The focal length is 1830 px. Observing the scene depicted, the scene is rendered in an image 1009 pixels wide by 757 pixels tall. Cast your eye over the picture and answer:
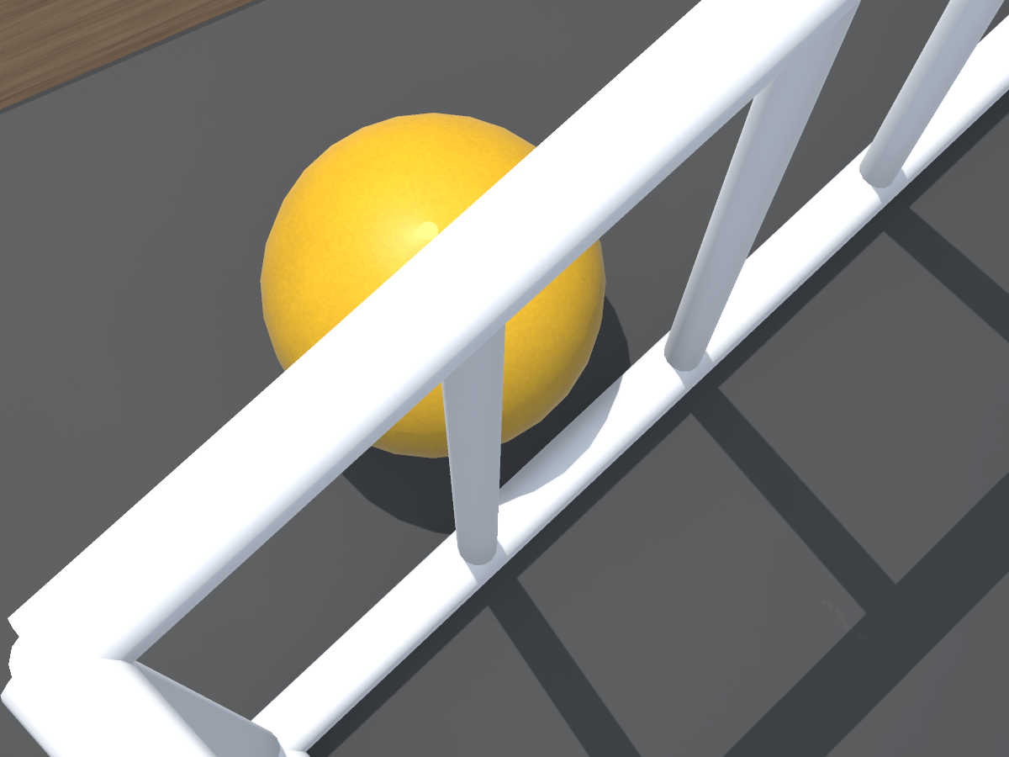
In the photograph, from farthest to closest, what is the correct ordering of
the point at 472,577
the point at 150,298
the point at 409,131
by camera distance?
the point at 150,298
the point at 472,577
the point at 409,131

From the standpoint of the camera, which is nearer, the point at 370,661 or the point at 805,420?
the point at 370,661

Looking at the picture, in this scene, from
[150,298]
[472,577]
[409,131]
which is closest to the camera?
[409,131]

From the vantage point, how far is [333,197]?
0.989 ft

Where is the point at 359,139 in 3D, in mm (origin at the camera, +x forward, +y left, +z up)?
(310, 25, 41)

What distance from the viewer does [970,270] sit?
357mm

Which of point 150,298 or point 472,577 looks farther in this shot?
point 150,298

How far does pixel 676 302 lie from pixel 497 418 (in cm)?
13.7

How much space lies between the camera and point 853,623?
0.34 meters

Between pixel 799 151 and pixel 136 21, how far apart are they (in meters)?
0.68

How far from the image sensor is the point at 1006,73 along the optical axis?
13.97 inches

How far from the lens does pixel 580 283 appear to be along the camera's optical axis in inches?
12.08

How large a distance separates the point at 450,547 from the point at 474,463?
0.09 meters

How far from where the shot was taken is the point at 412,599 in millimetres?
328

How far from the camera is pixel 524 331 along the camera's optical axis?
299 millimetres

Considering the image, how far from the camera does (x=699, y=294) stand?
29.4cm

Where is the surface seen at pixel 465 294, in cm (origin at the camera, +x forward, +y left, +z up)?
(17.0, 0.4, 0.8)

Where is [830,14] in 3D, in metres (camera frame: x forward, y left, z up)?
(0.180, -0.032, 0.036)

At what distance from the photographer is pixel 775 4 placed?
17.7 cm

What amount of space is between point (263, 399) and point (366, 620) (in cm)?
16.5

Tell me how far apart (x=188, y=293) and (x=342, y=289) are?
0.07 m

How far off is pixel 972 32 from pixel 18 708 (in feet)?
0.61
